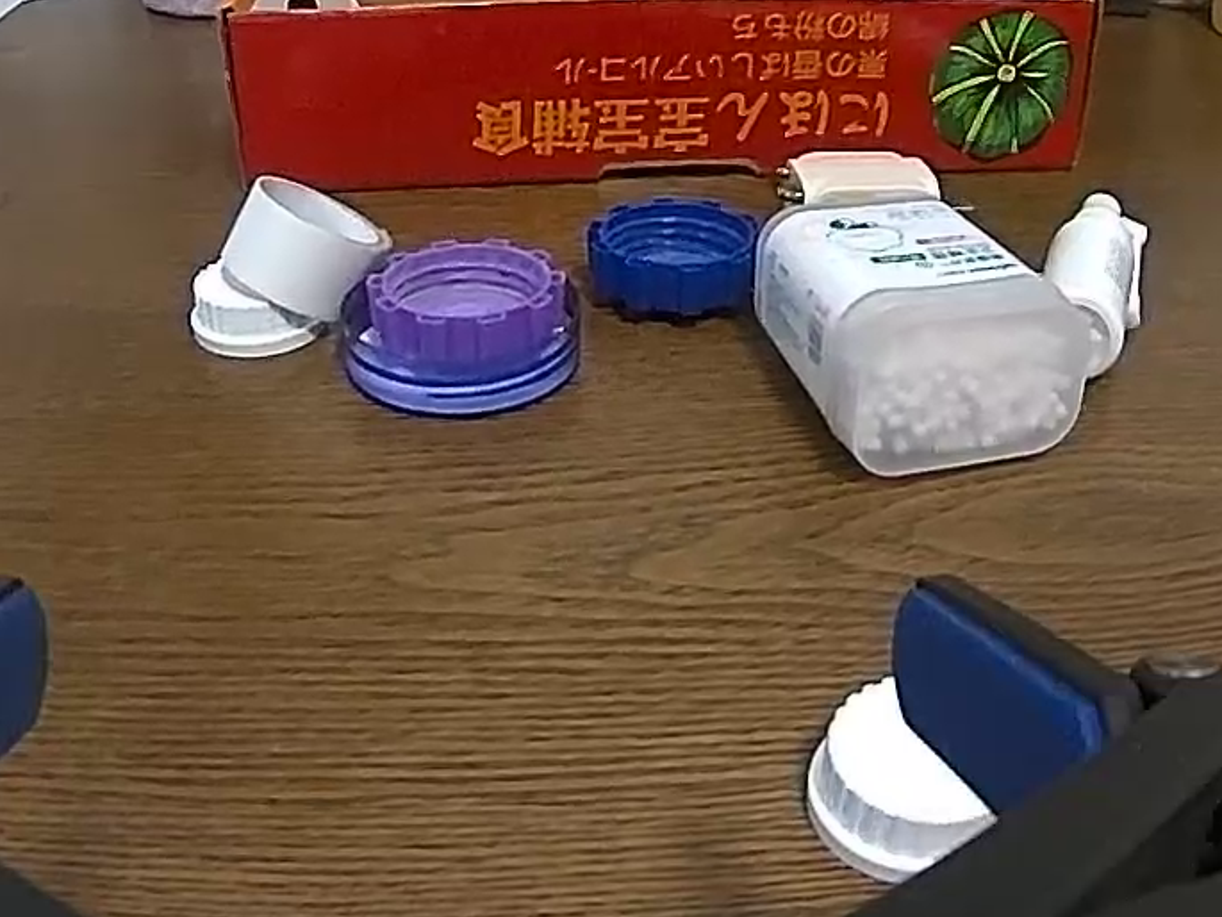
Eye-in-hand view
In the displayed image, does the blue lid near (675, 256) lie down or up relative to the red cardboard box near (616, 31)?
down
From what you can see on screen, is the red cardboard box near (616, 31) up or down from the purple lid near (457, 313)?
up
relative to the purple lid near (457, 313), is the blue lid near (675, 256) left or right in the picture?
right
With fingers that open to 4 cm, is the purple lid near (457, 313) narrow enough for the gripper to close around it?
no
